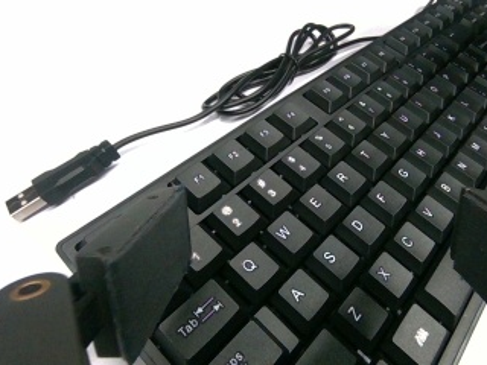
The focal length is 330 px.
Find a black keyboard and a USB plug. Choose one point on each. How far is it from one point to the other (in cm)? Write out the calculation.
Black keyboard: at (321, 283), depth ≈ 11.9 cm
USB plug: at (63, 180), depth ≈ 13.7 cm
Gap in the image plane ≈ 11.3 cm
Depth gap = 13.7 − 11.9 = 1.8 cm
Total distance = √(gap in the image plane² + depth gap²) = √(11.3² + 1.8²) = 11.4 cm
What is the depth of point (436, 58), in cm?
21.5
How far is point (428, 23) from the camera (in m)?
0.24
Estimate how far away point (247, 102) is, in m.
0.18
